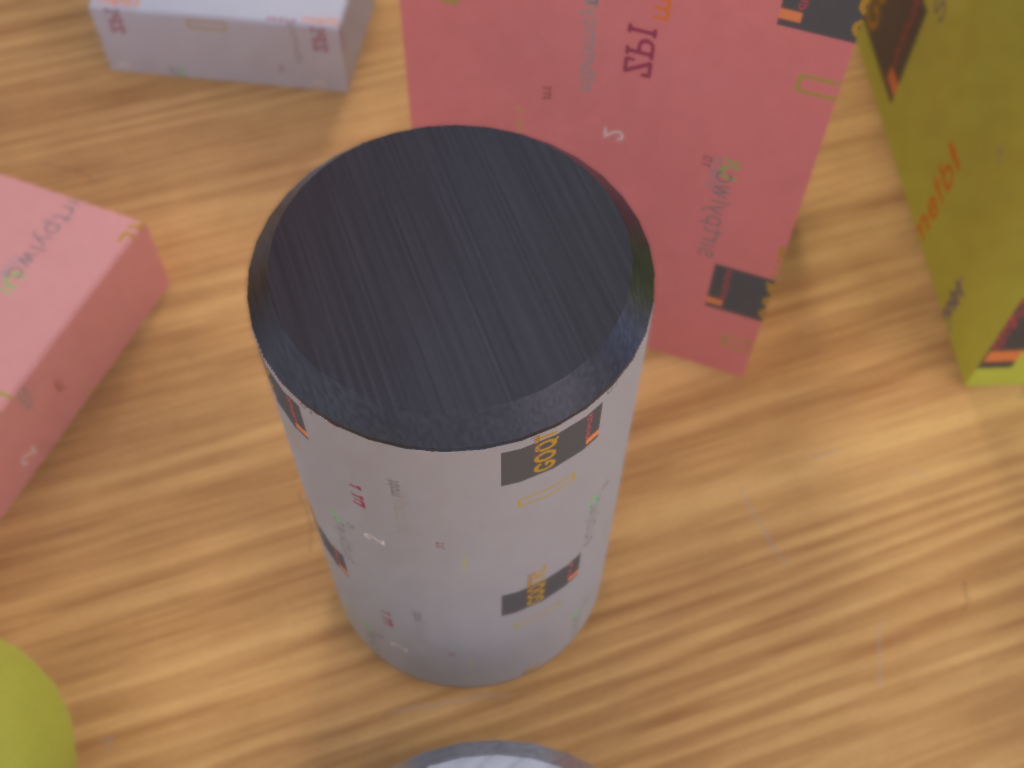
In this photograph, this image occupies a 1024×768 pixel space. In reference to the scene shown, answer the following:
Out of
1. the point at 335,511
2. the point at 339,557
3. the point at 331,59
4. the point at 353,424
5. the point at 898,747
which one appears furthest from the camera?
the point at 331,59

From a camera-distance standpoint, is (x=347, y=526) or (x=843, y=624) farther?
(x=843, y=624)

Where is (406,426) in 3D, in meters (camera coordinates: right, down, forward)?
(-0.015, 0.006, 0.163)

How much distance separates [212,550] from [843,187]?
0.715 feet

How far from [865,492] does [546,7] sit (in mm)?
150

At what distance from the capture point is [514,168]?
0.616 feet

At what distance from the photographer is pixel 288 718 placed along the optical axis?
0.26m

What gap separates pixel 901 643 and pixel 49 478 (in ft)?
0.72

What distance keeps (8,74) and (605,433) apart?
0.29m

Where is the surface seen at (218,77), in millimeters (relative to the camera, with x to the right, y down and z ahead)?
(-98, -102, 371)

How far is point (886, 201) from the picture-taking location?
34.7 cm

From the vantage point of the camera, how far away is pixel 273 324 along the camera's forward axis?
0.17m

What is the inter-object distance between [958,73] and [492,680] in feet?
0.67

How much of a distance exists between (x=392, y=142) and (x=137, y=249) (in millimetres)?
140

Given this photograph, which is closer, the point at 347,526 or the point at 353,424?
the point at 353,424

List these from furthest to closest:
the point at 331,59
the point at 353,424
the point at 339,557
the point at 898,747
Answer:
the point at 331,59, the point at 898,747, the point at 339,557, the point at 353,424

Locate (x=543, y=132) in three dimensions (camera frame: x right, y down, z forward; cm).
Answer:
(0.7, -5.9, 26.1)

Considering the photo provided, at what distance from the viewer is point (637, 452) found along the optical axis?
298 millimetres

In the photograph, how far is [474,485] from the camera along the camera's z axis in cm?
17.4

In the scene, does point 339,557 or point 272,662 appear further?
point 272,662

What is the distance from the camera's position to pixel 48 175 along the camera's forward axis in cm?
35.0

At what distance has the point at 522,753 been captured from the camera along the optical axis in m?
0.22

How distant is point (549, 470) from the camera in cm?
17.8
